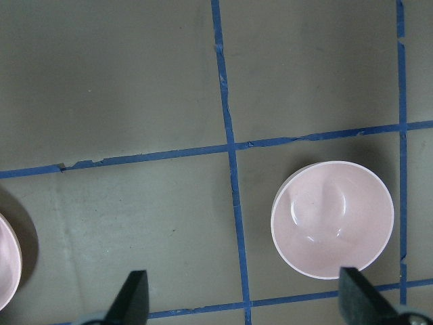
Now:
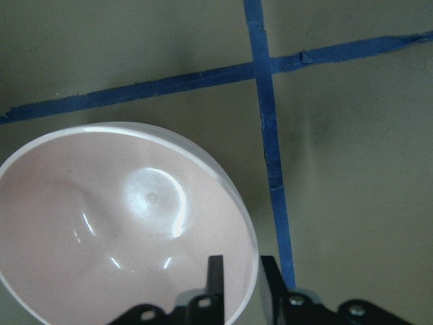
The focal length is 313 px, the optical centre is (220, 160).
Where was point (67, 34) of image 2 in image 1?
[143, 126]
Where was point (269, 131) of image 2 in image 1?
[234, 175]
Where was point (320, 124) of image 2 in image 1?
[257, 173]
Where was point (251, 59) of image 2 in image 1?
[226, 143]
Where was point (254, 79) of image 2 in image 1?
[227, 151]
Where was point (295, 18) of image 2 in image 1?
[245, 128]
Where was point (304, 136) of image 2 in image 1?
[250, 179]
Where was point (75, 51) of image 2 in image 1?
[146, 134]
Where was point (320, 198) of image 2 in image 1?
[258, 211]
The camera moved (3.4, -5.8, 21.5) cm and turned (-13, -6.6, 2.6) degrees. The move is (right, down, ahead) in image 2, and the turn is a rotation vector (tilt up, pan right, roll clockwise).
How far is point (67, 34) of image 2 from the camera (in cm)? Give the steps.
In image 1: (143, 126)
Lens distortion: small
Without the rotation = (143, 126) rotated by (13, 6.6, -2.6) degrees = (174, 55)
Parallax in x = 174 - 67 = 107 px
Pixels from centre = 174 - 220 = -46 px
Depth = (focal length * move right - pixels from centre * move ahead) / parallax = (313 * 3.4 - (-46) * 21.5) / 107 = (1064.2 - (-989)) / 107 = 2053.2 / 107 = 19.2 cm
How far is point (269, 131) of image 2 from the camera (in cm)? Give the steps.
In image 1: (234, 175)
Lens distortion: small
Without the rotation = (234, 175) rotated by (13, 6.6, -2.6) degrees = (270, 102)
Parallax in y = 102 - 131 = -29 px
Pixels from centre = 102 - 160 = -58 px
Depth = (focal length * move down - pixels from centre * move ahead) / parallax = (313 * (-5.8) - (-58) * 21.5) / (-29) = (-1815.4 - (-1247)) / (-29) = -568.4 / (-29) = 19.6 cm
